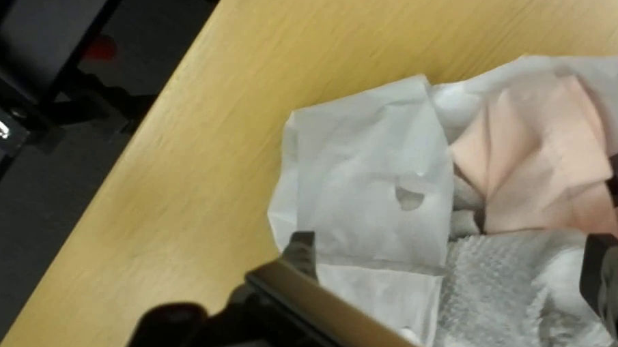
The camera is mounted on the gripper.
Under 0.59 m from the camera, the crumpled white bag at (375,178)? Yes
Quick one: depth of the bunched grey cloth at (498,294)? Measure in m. 0.22 m
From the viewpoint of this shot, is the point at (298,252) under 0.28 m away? Yes
